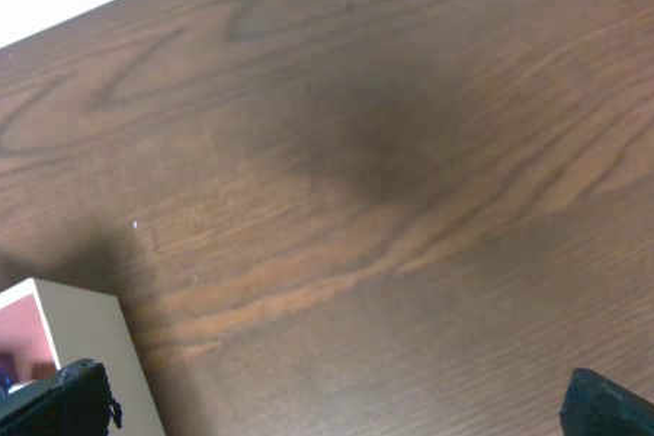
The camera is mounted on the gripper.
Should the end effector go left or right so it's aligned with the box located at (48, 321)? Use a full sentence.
Aligning the TCP with the box located at (48, 321) requires a shift to the left.
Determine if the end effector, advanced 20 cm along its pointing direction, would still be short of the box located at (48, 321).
No.
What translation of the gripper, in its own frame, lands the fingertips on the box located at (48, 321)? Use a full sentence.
Measured from the fingertips in the gripper's own frame, the box located at (48, 321) lies 16.8 cm left, 9.3 cm down and 15.8 cm forward.
